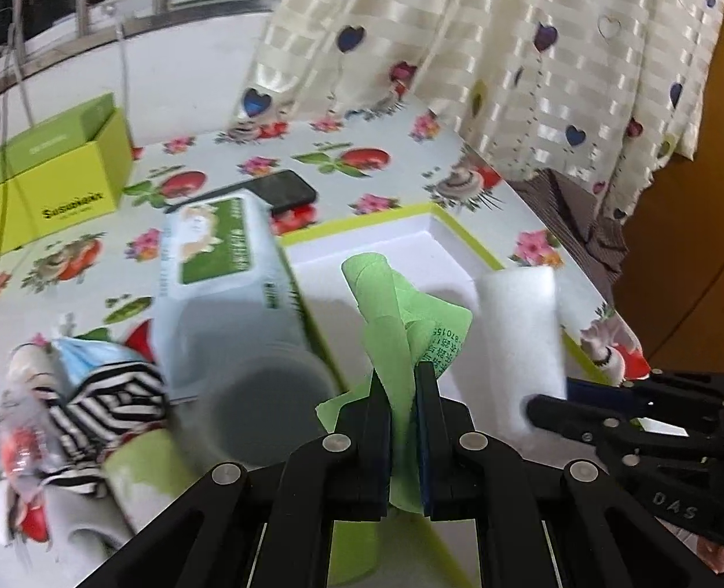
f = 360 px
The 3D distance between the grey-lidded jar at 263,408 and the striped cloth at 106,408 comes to 0.10 m.
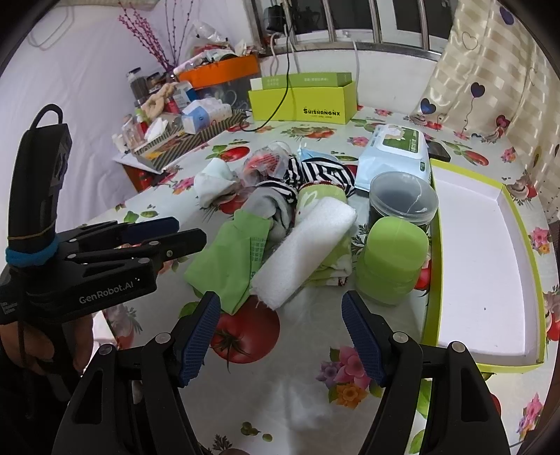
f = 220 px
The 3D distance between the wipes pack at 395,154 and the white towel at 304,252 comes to 0.17 m.
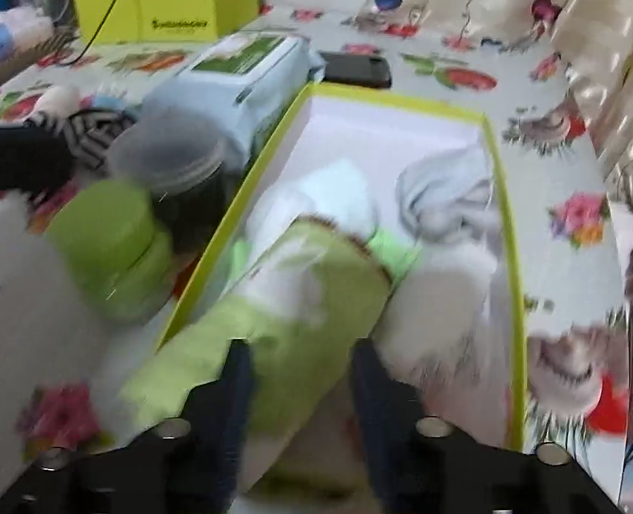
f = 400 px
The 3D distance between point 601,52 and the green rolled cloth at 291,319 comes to 0.60 m.
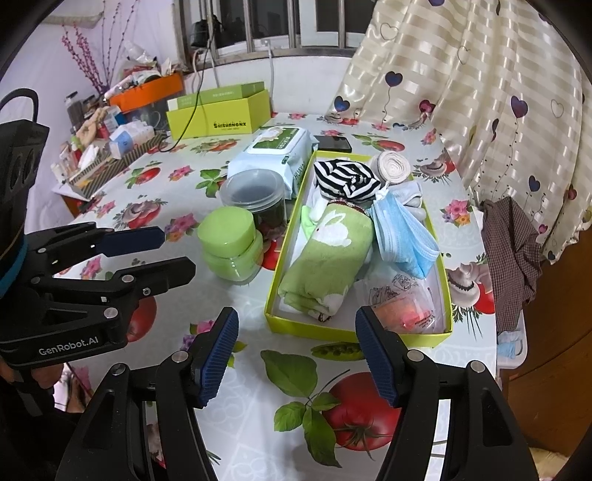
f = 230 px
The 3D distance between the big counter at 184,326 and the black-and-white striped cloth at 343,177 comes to 0.21 m.
